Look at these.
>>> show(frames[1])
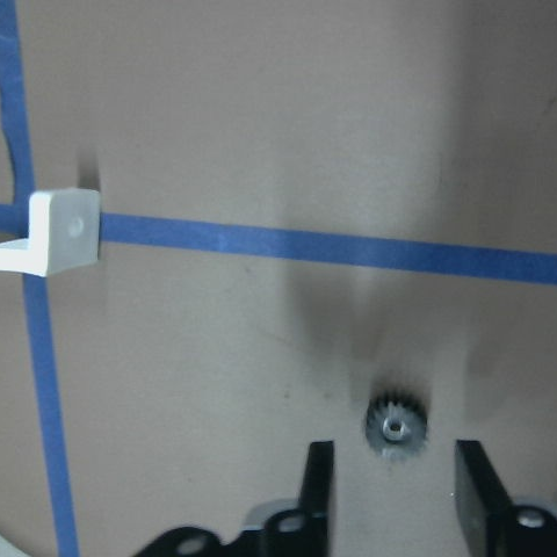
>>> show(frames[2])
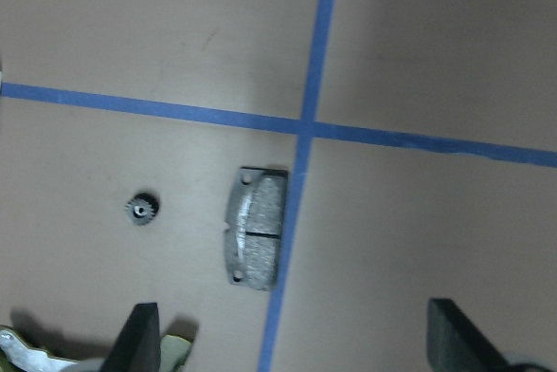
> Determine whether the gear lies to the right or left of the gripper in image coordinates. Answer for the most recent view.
Left.
